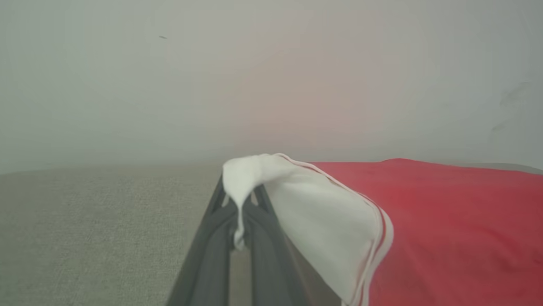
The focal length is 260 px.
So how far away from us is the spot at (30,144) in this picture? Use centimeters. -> 44.7 cm
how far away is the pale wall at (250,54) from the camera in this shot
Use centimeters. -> 45.5 cm
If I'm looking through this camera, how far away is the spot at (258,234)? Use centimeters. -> 7.3 cm
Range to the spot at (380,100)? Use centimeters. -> 56.3 cm
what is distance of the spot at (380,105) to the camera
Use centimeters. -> 56.9 cm
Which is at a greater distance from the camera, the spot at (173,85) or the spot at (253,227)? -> the spot at (173,85)
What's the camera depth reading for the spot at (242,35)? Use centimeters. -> 43.5 cm
